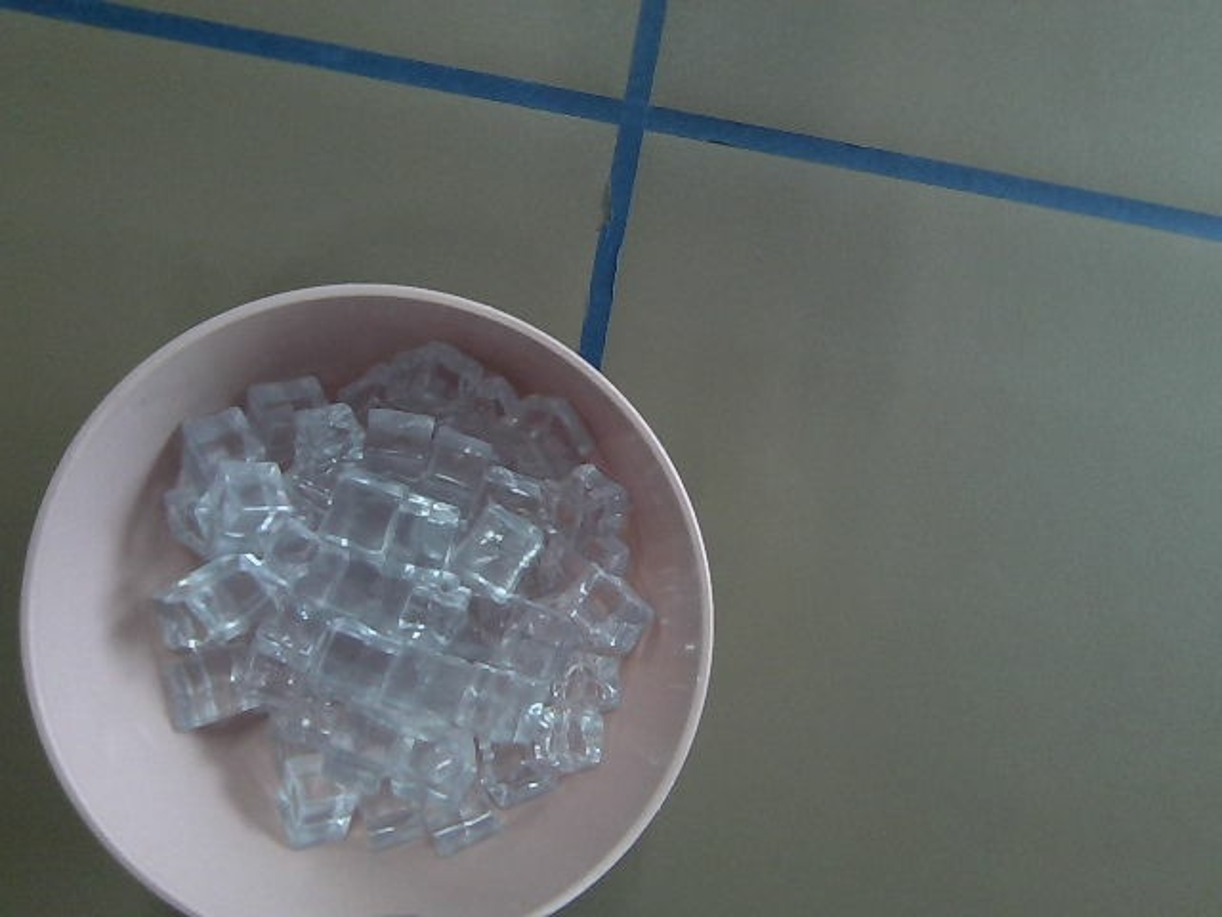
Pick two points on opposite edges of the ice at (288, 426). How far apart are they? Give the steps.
Physical size ≈ 2.6 cm
Edge pixels: (282, 380), (293, 453)
Apparent size = √((293 − 282)² + (453 − 380)²) = 74 px
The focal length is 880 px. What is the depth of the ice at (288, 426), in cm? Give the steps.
Depth = focal length × physical size ÷ apparent size = 880 × 2.6 ÷ 74 = 30.9 cm
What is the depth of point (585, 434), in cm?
30.8
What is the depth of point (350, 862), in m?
0.30
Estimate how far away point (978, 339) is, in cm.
36.2
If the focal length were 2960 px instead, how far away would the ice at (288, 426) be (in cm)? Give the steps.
Depth = focal length × physical size ÷ apparent size = 2960 × 2.6 ÷ 74 = 104.0 cm
